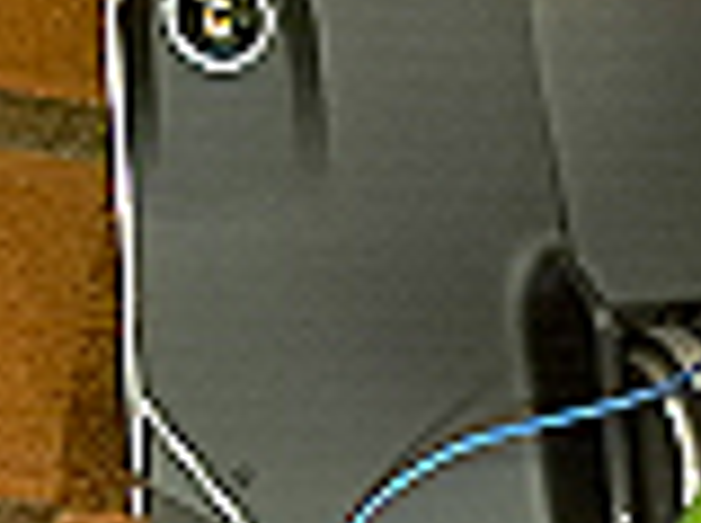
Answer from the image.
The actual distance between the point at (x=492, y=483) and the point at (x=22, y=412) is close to 45 cm.
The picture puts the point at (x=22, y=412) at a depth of 69 cm.
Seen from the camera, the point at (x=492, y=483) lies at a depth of 39 cm.
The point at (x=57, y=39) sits 72 cm from the camera.
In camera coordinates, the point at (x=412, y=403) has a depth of 40 cm.
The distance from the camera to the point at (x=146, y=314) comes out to 41 cm.
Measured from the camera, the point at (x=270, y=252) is 42 cm away.
